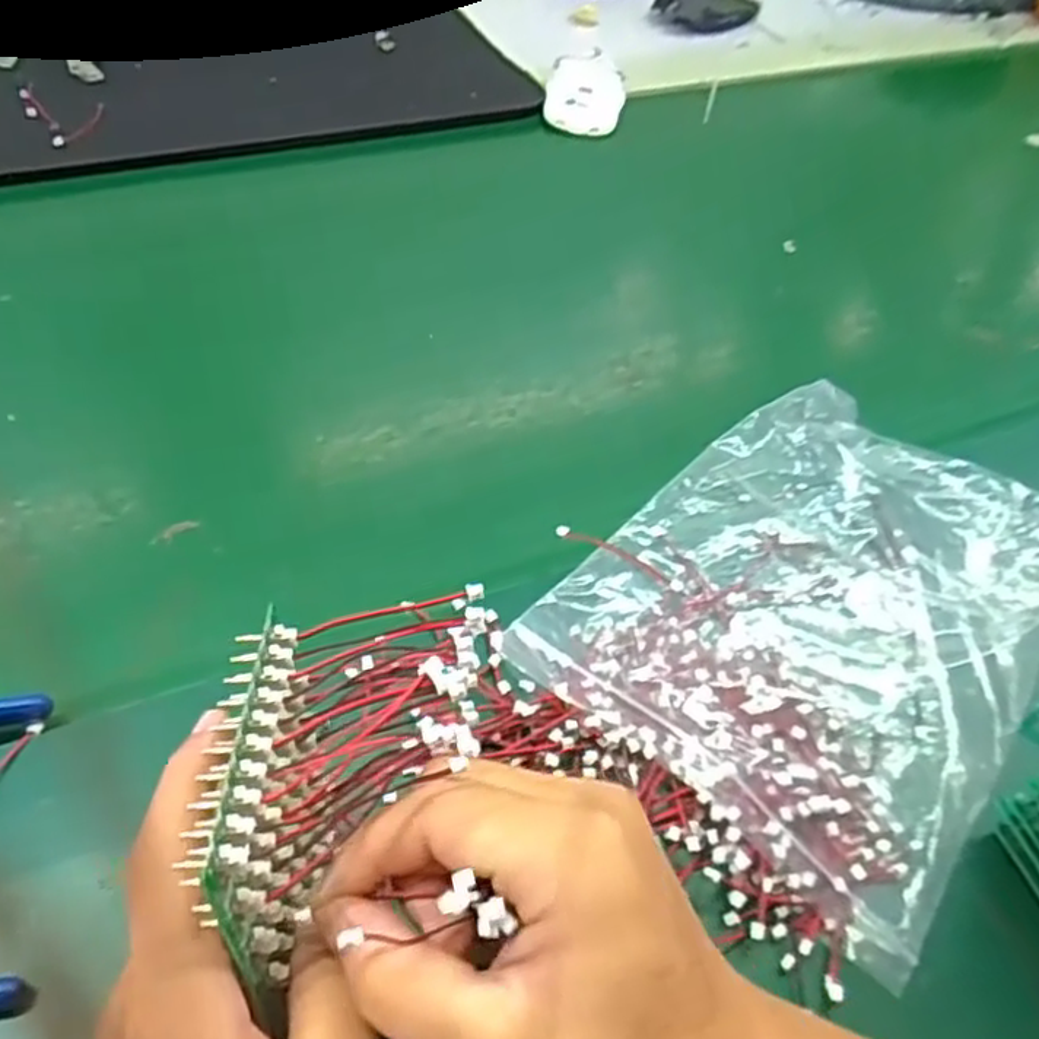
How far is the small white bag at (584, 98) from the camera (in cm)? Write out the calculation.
Edges: (592, 49), (592, 137)
Real size: about 6.6 cm
Size in pixels = 137 - 49 = 88 px
Focal length: about 910 px
Distance from the camera = focal length * real size / size in pixels = 910 * 6.6 / 88 = 68.2 cm
